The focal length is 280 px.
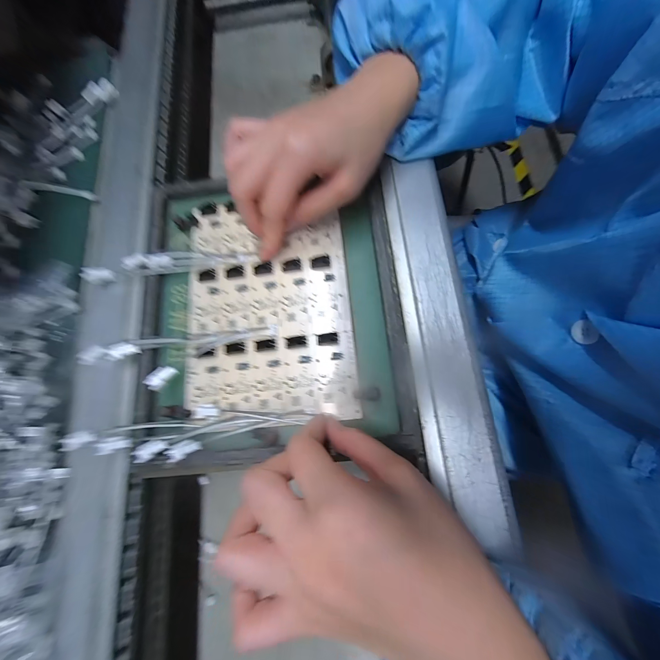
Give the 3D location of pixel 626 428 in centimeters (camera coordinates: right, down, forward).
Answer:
(21.2, 7.0, 20.2)

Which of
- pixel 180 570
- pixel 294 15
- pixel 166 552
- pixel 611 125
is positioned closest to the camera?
pixel 611 125

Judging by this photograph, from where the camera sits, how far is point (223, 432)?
203 millimetres

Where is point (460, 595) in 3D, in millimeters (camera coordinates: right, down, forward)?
(53, 107, 114)

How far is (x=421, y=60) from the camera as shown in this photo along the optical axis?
195mm

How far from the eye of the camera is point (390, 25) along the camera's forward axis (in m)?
0.192

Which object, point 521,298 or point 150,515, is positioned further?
point 521,298

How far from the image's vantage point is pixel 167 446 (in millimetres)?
196

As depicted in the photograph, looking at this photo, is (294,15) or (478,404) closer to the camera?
(478,404)

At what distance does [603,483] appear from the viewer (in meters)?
0.196

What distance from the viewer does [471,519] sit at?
174 millimetres

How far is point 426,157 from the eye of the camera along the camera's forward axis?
243mm

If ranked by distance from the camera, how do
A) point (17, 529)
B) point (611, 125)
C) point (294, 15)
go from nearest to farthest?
point (17, 529), point (611, 125), point (294, 15)

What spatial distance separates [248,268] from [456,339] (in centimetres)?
17.5

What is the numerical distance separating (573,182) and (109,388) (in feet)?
1.376

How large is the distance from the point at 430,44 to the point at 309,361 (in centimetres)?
23.0

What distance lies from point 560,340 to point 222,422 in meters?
0.291

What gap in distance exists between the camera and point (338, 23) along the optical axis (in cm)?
22.1

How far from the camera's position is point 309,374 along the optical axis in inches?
8.44

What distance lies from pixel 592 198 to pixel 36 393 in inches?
17.49

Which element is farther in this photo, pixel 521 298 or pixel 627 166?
pixel 521 298

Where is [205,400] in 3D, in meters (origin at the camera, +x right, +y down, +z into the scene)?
(-0.094, 0.054, 0.214)

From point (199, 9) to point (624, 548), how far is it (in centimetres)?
77.5
